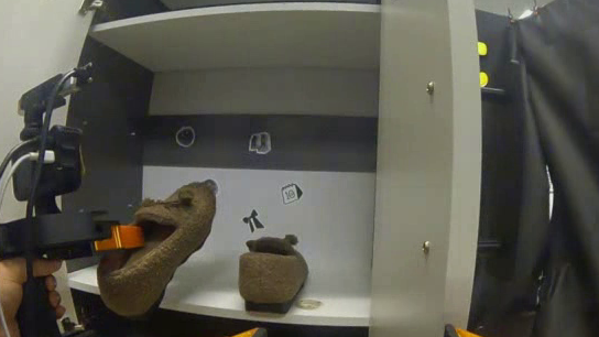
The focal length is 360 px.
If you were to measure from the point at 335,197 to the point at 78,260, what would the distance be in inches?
19.01

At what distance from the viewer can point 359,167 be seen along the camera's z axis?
0.665m

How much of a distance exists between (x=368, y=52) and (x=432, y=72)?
43.5cm

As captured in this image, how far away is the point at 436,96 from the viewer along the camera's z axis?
17.9 centimetres

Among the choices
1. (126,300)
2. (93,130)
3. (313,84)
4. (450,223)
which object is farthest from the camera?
(313,84)

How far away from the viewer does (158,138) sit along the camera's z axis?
0.708 meters

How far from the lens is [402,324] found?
217mm

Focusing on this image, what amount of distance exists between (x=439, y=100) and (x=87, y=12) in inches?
22.77

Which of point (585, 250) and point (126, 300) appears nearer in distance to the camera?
point (126, 300)

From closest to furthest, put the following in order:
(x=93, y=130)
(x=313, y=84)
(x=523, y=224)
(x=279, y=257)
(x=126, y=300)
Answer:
(x=126, y=300), (x=279, y=257), (x=93, y=130), (x=313, y=84), (x=523, y=224)

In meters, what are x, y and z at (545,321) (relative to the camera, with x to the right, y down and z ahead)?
(0.817, 0.589, 0.874)

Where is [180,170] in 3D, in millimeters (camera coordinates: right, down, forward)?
(-247, 1, 699)

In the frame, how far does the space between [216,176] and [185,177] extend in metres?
0.068

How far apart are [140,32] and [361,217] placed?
556mm

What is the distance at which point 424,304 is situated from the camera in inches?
6.78

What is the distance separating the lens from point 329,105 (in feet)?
2.229

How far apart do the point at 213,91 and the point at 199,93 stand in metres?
0.030

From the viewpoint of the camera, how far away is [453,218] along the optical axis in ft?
0.475

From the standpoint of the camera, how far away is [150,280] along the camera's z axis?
0.330 meters

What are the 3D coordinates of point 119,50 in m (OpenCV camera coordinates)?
(-0.348, -0.253, 0.571)

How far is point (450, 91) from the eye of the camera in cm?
15.4

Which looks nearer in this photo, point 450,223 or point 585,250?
point 450,223

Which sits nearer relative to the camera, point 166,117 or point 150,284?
point 150,284
